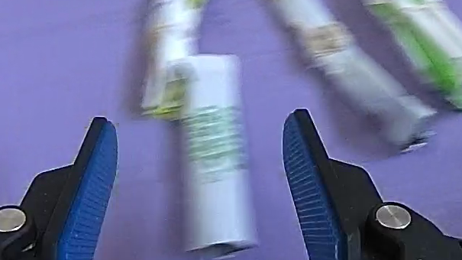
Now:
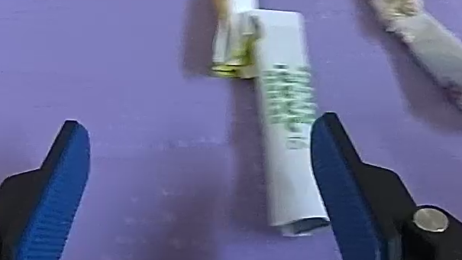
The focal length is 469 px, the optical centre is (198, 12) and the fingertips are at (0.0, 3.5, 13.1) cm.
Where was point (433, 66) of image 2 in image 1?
[354, 98]
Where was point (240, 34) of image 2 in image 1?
[167, 81]
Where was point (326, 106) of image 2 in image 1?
[253, 141]
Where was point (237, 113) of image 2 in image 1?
[168, 151]
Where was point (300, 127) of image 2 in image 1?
[222, 162]
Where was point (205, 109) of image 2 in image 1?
[140, 149]
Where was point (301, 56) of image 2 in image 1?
[232, 96]
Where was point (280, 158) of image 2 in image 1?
[202, 190]
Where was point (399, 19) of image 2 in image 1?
[326, 55]
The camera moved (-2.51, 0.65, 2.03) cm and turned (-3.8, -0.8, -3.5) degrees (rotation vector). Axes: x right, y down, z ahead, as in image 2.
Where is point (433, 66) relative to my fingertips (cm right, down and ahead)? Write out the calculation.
In image 1: (354, 98)
Lens distortion: too large to triangulate
Estimated depth ≈ 16.5 cm
Right of the camera ≈ 9.1 cm
Down from the camera ≈ 2.1 cm
From the fingertips = (right, down, depth) - fingertips = (9.1, 2.1, 16.5) - (0.0, 3.5, 13.1) = (9.1, -1.4, 3.4) cm
Between the fingers? no
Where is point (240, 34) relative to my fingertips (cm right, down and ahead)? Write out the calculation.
In image 1: (167, 81)
Lens distortion: small
Corrected for the turn = (167, 81) rotated by (3.8, 0.8, 3.5) degrees = (171, 48)
Shift in x = 171 - 240 = -69 px
Pixels from centre = 171 - 198 = -27 px
Depth = (focal length · move right - pixels from centre · move ahead) / shift = (469 · (-2.51) - (-27) · 2.03) / (-69) = (-1177.19 - (-54.81)) / (-69) = -1122.38 / (-69) = 16.3 cm
Right of the camera = (x - centre x) · depth / focal length = (240 - 198) · 16.3 / 469 = 1.5 cm
Down from the camera = (y - centre y) · depth / focal length = (34 - 12) · 16.3 / 469 = 0.8 cm
From the fingertips = (right, down, depth) - fingertips = (1.5, 0.8, 16.3) - (0.0, 3.5, 13.1) = (1.5, -2.7, 3.2) cm
Between the fingers? no
